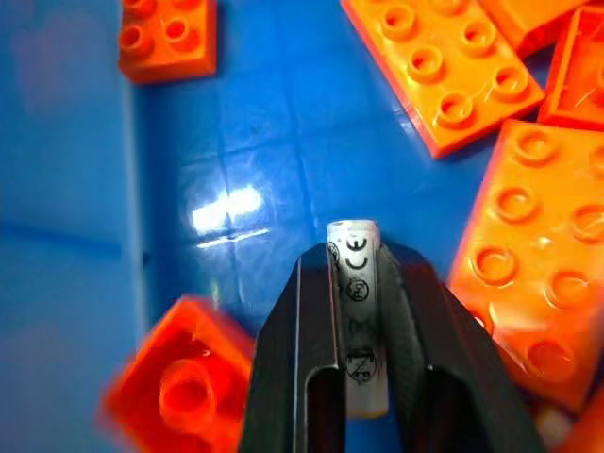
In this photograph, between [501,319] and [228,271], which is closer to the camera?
[501,319]

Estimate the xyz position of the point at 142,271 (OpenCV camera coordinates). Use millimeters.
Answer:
(-46, 14, 112)

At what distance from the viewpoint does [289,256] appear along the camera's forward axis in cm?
11.2

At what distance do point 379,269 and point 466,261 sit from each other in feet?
0.076

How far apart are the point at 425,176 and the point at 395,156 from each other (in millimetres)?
11

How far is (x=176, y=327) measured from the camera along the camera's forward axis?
9.0 centimetres

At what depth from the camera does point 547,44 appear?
0.112 meters

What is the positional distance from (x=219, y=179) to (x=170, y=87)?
0.127 feet

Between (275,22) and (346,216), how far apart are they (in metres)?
0.075

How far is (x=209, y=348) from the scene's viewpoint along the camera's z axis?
3.59 inches

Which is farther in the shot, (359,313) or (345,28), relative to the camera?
(345,28)

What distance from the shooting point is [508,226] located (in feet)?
0.305

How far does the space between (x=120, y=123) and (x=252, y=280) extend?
0.069 meters

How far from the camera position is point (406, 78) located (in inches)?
4.30

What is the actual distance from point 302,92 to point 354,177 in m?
0.035

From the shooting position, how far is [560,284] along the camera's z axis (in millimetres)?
87

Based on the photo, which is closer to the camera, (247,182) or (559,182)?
(559,182)

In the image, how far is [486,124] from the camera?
0.102 m

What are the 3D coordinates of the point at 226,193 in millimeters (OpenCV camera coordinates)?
(-23, -10, 118)

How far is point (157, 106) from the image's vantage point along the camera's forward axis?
0.412 feet

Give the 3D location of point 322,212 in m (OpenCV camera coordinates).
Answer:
(0.008, -0.004, 0.114)
